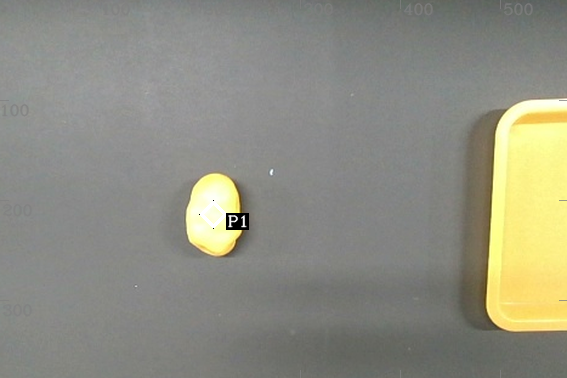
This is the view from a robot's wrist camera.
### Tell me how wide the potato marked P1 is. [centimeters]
6.5

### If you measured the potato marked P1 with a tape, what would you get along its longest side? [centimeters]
9.3

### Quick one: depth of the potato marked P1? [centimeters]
51.8

